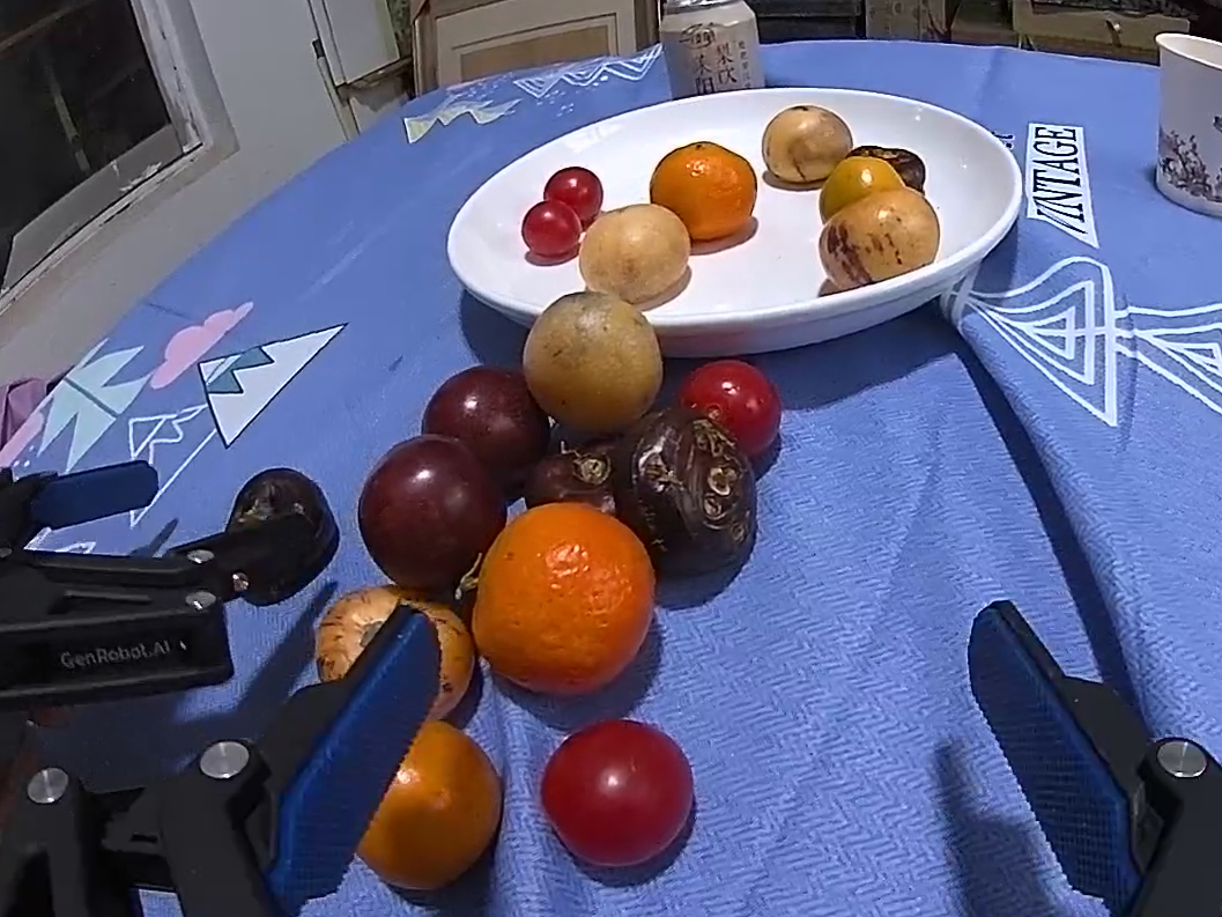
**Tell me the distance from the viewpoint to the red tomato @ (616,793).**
12.1 centimetres

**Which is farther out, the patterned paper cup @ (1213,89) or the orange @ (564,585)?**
the patterned paper cup

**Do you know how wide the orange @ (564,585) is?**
3.9 centimetres

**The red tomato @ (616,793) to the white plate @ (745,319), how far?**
13.5 centimetres

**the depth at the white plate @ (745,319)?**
20.8 centimetres

